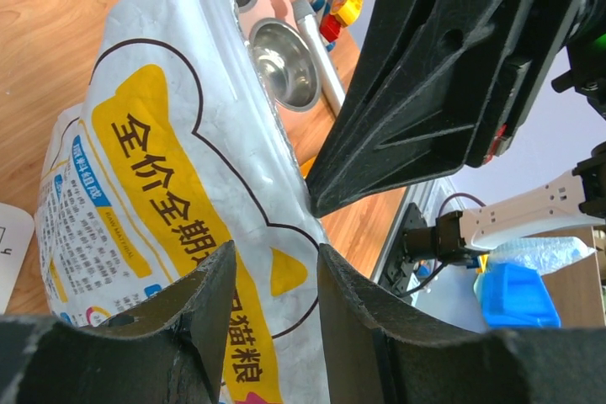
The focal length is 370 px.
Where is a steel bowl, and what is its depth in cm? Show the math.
Location: (281, 52)
Endpoints: (259, 21), (312, 106)
Size in pixels = sqrt((312 - 259)^2 + (106 - 21)^2) = 100 px
True size ≈ 13.3 cm
Distance = focal length * true size / size in pixels = 370 * 13.3 / 100 = 49.2 cm
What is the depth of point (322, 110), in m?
0.624
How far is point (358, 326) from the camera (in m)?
0.075
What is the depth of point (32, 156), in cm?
31.9
